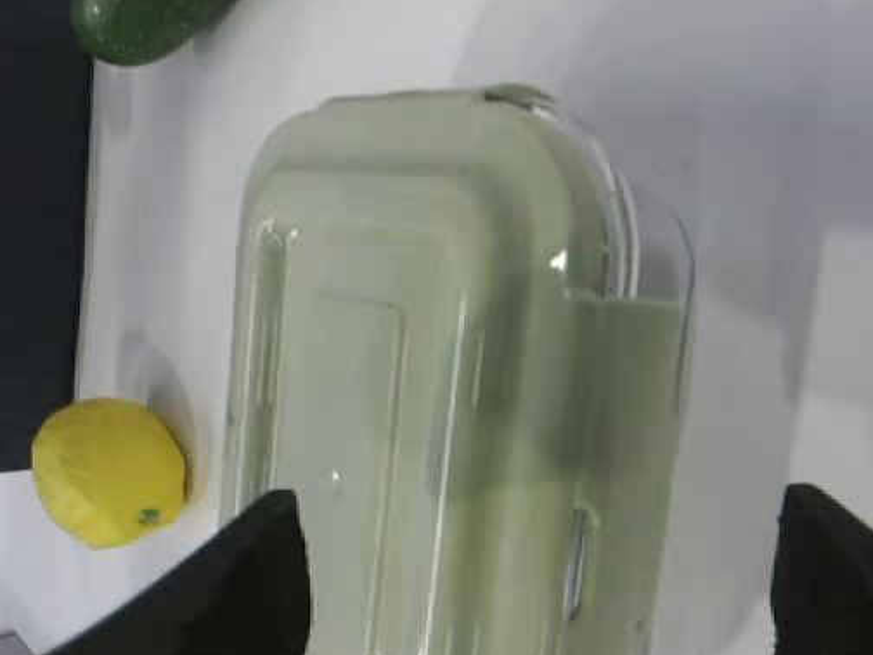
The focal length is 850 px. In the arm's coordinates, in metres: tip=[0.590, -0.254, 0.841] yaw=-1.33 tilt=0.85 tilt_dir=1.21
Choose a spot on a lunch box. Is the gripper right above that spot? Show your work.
Lunch box: at (446, 449)
Where the gripper would land: (626, 526)
Gap right in the picture: about -0.023 m
Gap up in the picture: about 0.012 m
Picture right, in the arm's axes = (cos(yaw), sin(yaw)) = (cos(-1.33), sin(-1.33)) = (0.238, -0.971)
Picture up, in the arm's axes = (-sin(yaw), cos(yaw)) = (0.971, 0.238)
Move = gap right * picture right + gap up * picture up = -0.023 * (0.238, -0.971) + 0.012 * (0.971, 0.238) = (0.006, 0.025) m
Goal = tip + move = (0.590, -0.254) + (0.006, 0.025) = (0.596, -0.229) m
Distance to move = sqrt(0.006^2 + 0.025^2) = 0.026 m
Lined up (within 0.02 m)? 0.026 >= 0.02, so no
